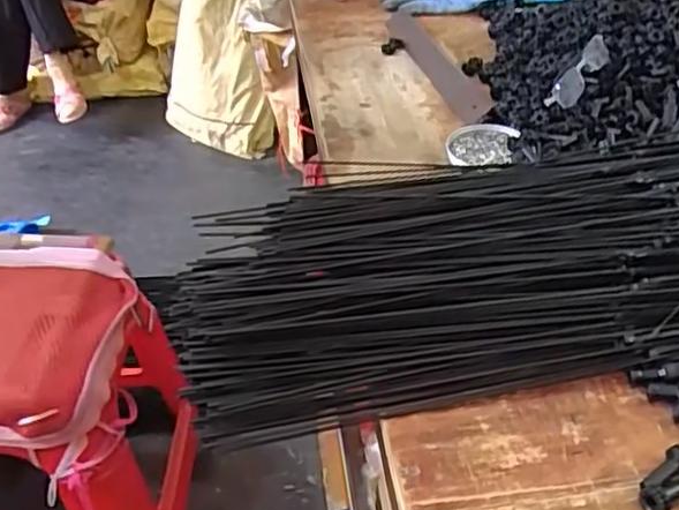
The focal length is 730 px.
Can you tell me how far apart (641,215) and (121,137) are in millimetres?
1834

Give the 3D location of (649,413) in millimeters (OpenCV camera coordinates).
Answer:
(211, 108, 488)

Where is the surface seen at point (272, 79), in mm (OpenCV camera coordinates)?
(-121, -323, 1334)

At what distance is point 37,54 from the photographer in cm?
215.9

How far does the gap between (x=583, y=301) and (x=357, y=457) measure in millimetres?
690

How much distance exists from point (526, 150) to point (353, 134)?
191 millimetres

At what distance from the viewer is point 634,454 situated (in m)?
0.467

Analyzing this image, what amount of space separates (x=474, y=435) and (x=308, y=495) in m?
0.855

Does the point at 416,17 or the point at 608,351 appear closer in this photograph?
the point at 608,351

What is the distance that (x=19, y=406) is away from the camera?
865 millimetres

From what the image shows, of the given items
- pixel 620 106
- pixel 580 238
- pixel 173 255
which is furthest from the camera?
pixel 173 255

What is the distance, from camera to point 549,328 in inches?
20.25

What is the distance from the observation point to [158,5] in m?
2.209

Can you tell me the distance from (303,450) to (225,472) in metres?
0.144

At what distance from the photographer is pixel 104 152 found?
6.756 feet

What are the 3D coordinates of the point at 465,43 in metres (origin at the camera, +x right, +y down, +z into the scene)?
(0.168, -0.282, 0.948)

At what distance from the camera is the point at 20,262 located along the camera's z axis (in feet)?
3.372

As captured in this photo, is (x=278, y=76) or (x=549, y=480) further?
(x=278, y=76)

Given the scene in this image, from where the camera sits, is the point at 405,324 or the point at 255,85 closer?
the point at 405,324

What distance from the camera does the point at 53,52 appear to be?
212.3 cm

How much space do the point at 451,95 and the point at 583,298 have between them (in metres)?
0.393

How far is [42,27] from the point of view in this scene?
212.4 cm

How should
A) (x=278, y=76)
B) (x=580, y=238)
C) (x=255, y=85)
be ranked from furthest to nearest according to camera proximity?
1. (x=255, y=85)
2. (x=278, y=76)
3. (x=580, y=238)
